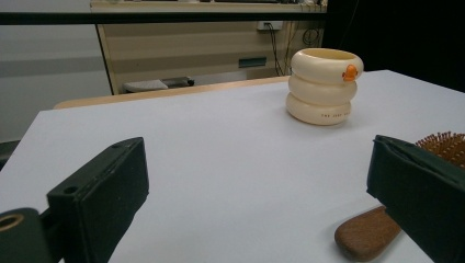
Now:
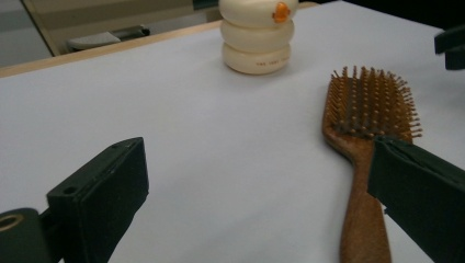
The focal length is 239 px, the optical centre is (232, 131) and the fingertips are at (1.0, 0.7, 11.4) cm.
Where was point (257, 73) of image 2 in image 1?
[319, 124]
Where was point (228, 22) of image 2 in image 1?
[298, 77]
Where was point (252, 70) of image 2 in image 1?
[315, 121]
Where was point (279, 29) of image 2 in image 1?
[345, 86]
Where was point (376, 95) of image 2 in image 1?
[462, 153]
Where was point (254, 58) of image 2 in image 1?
[318, 110]
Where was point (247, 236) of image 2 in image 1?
out of view
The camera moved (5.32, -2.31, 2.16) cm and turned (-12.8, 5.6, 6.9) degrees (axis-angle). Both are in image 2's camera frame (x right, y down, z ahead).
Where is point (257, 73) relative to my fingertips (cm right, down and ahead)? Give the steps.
In image 1: (319, 124)
Lens distortion: small
Corrected for the turn = (319, 124) rotated by (12.8, -5.6, -6.9) degrees = (291, 61)
Disparity in x = 291 - 257 = 34 px
Pixels from centre = 291 - 232 = 59 px
Depth = (focal length * move right - pixels from centre * move ahead) / disparity = (239 * 5.32 - 59 * 2.16) / 34 = (1271.48 - 127.44) / 34 = 1144.04 / 34 = 33.6 cm
Right of the camera = (x - centre x) * depth / focal length = (257 - 232) * 33.6 / 239 = 3.5 cm
Down from the camera = (y - centre y) * depth / focal length = (73 - 131) * 33.6 / 239 = -8.2 cm
Offset = (right, down, depth) - fingertips = (3.5, -8.2, 33.6) - (1.0, 0.7, 11.4) = (2.5, -8.9, 22.2) cm
Would the fingertips close on that exact spot? no
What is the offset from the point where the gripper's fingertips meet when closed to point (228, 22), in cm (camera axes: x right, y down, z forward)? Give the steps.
In image 1: (298, 77)
Lens distortion: small
Corrected for the turn = (298, 77) rotated by (12.8, -5.6, -6.9) degrees = (267, 12)
Disparity in x = 267 - 228 = 39 px
Pixels from centre = 267 - 232 = 35 px
Depth = (focal length * move right - pixels from centre * move ahead) / disparity = (239 * 5.32 - 35 * 2.16) / 39 = (1271.48 - 75.6) / 39 = 1195.88 / 39 = 30.7 cm
Right of the camera = (x - centre x) * depth / focal length = (228 - 232) * 30.7 / 239 = -0.5 cm
Down from the camera = (y - centre y) * depth / focal length = (22 - 131) * 30.7 / 239 = -14.0 cm
Offset = (right, down, depth) - fingertips = (-0.5, -14.0, 30.7) - (1.0, 0.7, 11.4) = (-1.5, -14.7, 19.3) cm
Would the fingertips close on that exact spot? no
